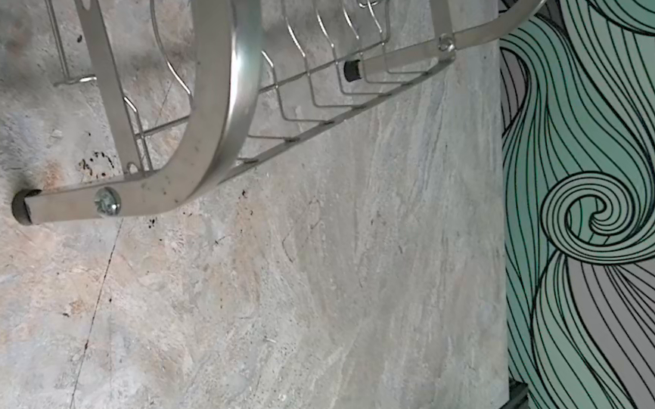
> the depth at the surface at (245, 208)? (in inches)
13.4
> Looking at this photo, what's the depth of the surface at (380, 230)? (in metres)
0.499
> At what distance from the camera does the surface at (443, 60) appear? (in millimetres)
405
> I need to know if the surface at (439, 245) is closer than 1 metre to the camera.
Yes.
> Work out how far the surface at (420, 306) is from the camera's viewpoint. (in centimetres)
56.4
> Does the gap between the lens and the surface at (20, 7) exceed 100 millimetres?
Yes.
